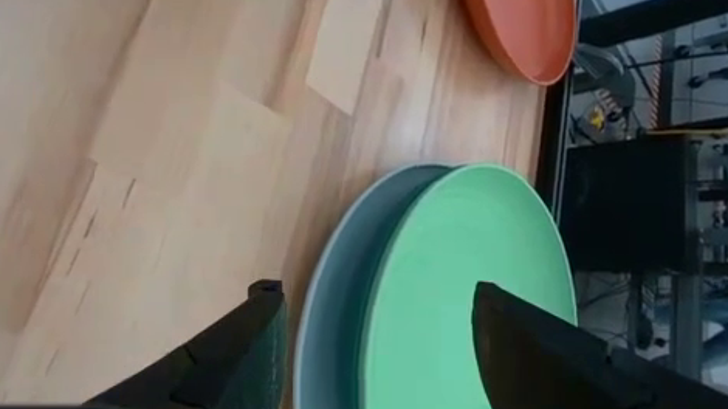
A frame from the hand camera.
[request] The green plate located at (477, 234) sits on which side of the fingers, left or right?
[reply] Right
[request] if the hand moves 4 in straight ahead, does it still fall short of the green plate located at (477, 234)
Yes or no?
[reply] Yes
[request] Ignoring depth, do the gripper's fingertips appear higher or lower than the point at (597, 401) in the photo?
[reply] Higher
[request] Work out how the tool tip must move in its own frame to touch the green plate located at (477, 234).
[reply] 3.5 in to the right, then 3.3 in down, then 9.4 in forward
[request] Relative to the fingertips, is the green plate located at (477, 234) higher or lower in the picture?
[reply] Higher
